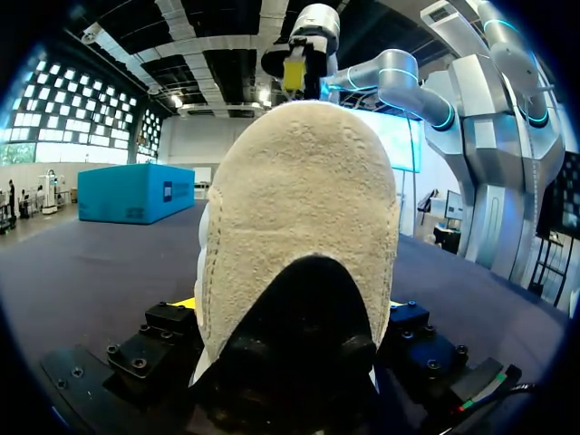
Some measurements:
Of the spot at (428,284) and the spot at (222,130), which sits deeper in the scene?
The spot at (222,130).
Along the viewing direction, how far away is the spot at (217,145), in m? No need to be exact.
6.1 m.
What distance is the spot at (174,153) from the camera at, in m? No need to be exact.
5.7 m.
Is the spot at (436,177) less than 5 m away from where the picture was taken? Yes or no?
Yes.
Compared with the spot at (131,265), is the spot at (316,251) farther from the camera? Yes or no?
No.
